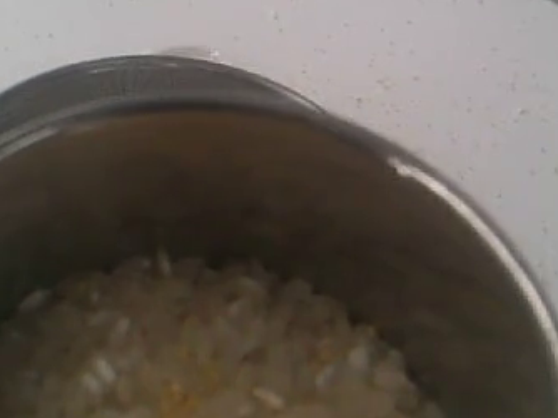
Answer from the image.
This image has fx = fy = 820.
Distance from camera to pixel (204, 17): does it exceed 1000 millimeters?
Nope
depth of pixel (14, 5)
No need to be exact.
Roughly 510 millimeters
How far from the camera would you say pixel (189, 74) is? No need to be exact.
Roughly 402 millimeters
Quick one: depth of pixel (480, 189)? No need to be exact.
Roughly 444 millimeters
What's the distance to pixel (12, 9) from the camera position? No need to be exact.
Roughly 507 millimeters
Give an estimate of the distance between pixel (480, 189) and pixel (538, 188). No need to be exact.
Roughly 31 millimeters
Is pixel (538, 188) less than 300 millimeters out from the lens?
Nope
